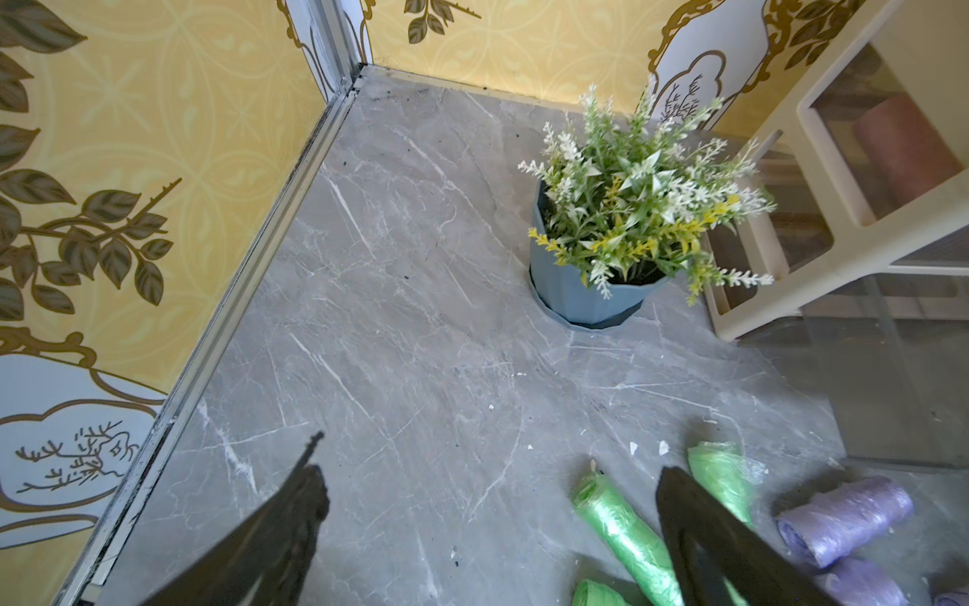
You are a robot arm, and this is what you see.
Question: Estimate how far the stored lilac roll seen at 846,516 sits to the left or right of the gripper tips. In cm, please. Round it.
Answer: right: 29

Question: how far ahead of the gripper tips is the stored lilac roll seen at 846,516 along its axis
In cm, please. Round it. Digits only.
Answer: 11

